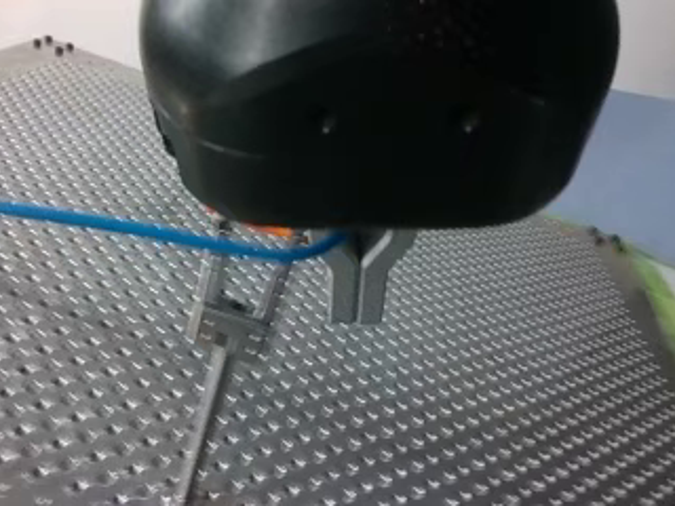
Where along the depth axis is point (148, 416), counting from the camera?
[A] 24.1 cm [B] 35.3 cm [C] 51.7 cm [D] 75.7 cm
B

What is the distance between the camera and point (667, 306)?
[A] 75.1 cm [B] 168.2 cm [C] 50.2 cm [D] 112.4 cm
A

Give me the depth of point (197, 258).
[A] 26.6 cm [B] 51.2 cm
B

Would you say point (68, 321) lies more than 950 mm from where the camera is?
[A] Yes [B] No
B

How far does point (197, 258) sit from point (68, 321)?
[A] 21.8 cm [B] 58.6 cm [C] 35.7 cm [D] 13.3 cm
D

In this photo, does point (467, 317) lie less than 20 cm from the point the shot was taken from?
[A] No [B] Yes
A

